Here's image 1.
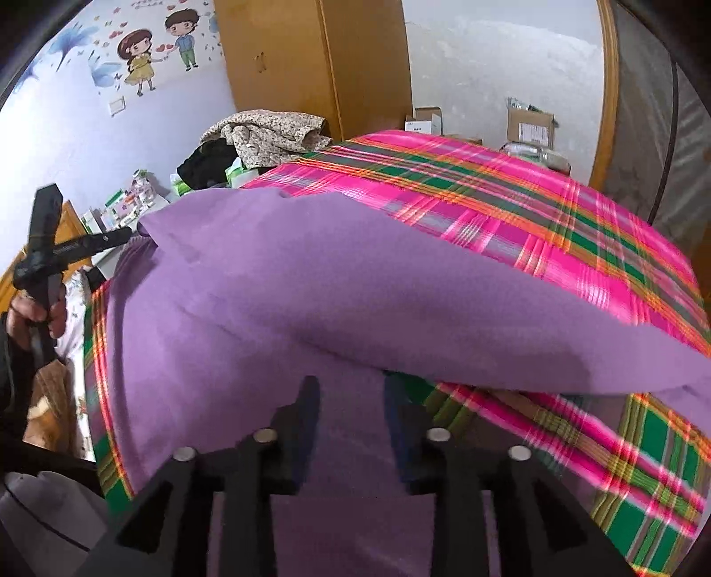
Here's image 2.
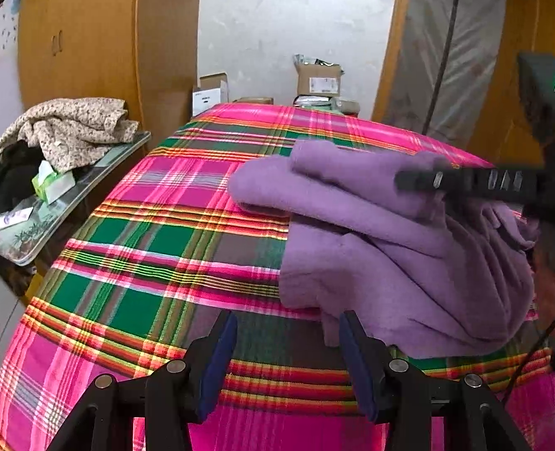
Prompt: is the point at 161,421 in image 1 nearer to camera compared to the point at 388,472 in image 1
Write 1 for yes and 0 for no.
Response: 0

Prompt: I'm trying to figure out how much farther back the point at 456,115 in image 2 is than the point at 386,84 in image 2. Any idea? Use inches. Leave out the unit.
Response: 9.4

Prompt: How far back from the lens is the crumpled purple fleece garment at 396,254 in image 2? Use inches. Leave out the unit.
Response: 7.2

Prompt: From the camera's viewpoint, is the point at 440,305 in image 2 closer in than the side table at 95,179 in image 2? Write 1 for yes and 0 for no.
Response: 1

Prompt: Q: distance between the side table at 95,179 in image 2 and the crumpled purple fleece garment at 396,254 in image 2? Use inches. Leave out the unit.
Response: 27.0

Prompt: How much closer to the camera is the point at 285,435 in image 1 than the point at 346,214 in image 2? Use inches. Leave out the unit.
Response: 4.3

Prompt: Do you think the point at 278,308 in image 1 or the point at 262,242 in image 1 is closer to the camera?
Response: point at 278,308 in image 1

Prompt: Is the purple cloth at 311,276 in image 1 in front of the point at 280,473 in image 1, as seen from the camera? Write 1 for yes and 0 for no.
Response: 0

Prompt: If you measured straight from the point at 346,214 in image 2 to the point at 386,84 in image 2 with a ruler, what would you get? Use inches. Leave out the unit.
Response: 50.3

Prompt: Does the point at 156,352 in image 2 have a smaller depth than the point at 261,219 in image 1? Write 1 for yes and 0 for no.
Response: 1

